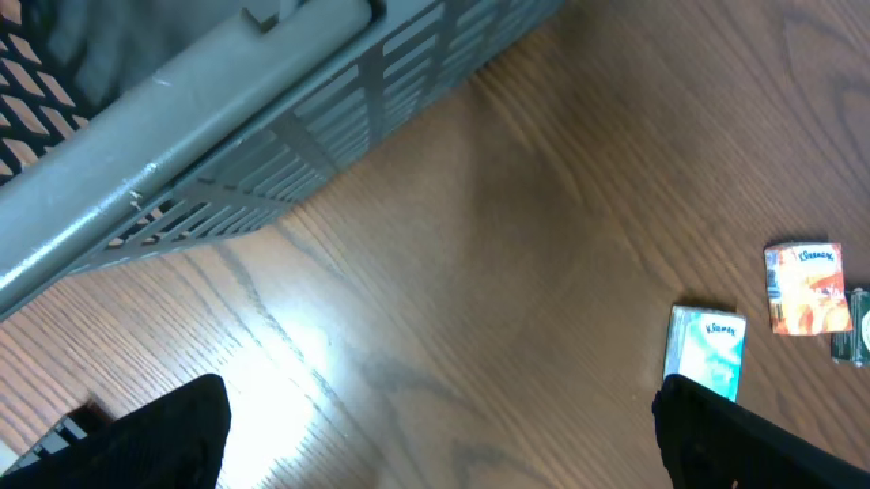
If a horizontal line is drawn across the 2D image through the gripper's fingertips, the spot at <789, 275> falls above it.
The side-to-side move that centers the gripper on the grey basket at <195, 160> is 7 cm left.
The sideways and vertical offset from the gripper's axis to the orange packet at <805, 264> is 30 cm right and 10 cm down.
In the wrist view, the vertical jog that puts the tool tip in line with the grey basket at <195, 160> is 4 cm up.
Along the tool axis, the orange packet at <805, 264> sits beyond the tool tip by 24 cm.
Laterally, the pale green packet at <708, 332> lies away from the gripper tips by 21 cm right.
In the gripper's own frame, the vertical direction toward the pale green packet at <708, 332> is down.
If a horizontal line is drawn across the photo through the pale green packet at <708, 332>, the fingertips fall below it.
